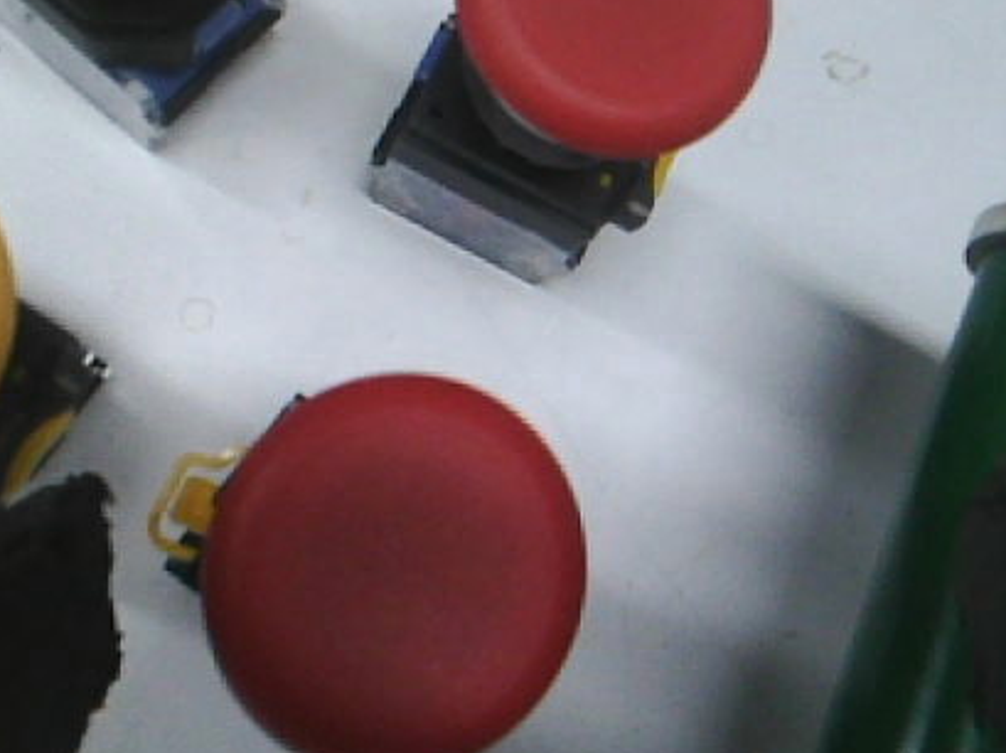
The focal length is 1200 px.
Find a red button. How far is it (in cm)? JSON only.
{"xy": [397, 557], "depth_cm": 11.9}
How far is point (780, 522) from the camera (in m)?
0.211
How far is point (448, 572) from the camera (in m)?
0.120
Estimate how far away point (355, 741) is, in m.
0.116
